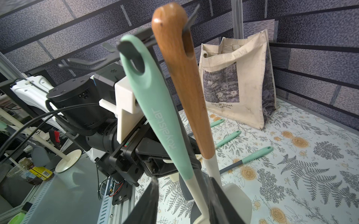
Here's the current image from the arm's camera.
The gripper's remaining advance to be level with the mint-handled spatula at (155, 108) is 1.0 cm.
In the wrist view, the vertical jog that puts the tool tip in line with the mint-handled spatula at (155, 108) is 5.4 cm up.
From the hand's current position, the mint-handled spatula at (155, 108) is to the left.
